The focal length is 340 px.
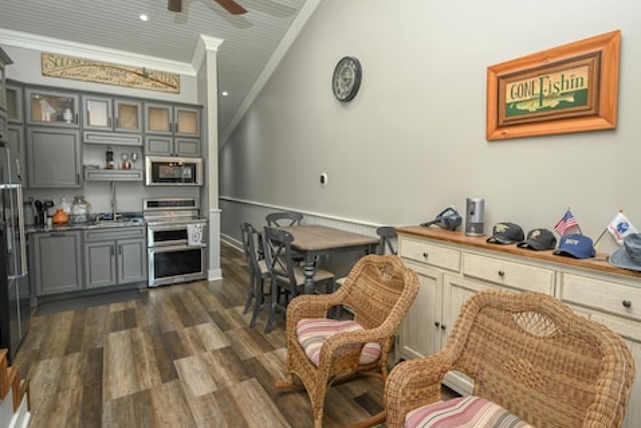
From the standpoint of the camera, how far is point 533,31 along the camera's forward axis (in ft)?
6.48

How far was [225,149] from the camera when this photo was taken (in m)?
8.18

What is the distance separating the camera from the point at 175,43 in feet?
15.6

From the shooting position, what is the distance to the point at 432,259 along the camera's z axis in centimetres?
232

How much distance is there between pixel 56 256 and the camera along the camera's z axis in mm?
4223

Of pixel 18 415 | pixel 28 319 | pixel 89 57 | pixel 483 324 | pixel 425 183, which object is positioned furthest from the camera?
pixel 89 57

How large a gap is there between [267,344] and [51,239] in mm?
2915

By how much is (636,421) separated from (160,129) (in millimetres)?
5451

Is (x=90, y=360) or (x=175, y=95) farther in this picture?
(x=175, y=95)

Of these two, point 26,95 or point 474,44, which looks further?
point 26,95

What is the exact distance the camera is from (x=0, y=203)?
3.06m

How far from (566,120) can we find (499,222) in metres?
0.75

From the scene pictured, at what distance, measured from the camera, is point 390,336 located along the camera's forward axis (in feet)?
6.33

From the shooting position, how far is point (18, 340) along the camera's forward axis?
10.4 ft

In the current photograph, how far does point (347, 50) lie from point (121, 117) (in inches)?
124

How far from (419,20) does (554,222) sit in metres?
1.99

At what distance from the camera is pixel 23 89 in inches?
165

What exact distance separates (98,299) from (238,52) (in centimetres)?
377

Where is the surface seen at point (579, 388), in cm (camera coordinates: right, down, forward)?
(100, 66, 125)

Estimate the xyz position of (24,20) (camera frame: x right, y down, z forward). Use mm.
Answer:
(-3375, -2246, 4176)

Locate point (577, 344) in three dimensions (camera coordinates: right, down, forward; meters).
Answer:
(1.02, 0.51, 1.28)

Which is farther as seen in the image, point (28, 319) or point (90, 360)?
point (28, 319)

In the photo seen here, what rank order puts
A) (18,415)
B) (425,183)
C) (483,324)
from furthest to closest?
(425,183) → (18,415) → (483,324)
